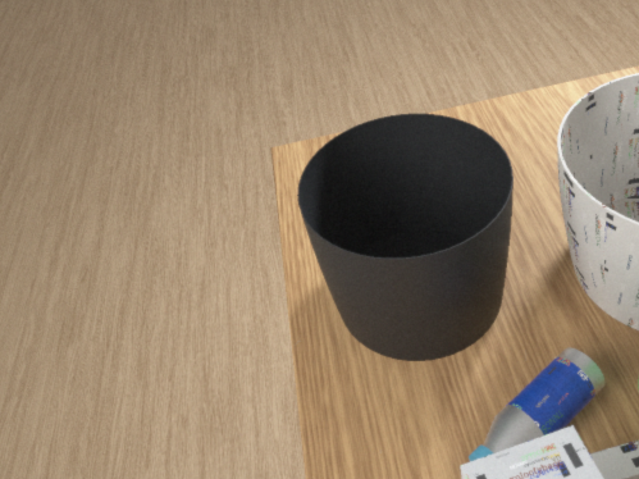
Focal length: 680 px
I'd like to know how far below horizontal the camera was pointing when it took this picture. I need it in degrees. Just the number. 45
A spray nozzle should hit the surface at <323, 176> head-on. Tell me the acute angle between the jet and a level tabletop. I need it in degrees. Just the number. 2
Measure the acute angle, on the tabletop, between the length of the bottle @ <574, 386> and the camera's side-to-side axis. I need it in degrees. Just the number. 38
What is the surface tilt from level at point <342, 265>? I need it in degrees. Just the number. 88
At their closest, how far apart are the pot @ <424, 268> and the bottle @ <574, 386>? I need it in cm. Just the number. 7.7
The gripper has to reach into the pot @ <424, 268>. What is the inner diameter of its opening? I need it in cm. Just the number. 20.6
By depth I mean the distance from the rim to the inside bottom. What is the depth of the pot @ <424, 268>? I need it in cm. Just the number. 16.9
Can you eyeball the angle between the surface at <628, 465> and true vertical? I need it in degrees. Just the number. 90
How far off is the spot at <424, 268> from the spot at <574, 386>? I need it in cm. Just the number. 17.5
